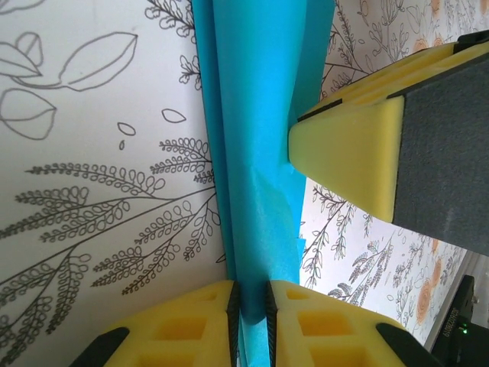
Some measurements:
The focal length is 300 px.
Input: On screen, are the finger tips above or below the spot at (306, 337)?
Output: above
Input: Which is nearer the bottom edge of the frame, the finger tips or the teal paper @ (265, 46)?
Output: the finger tips
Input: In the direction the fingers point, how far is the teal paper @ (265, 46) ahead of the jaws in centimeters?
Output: 2.2 cm
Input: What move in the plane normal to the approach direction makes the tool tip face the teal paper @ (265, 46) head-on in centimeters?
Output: 0.3 cm to the right, 7.0 cm up
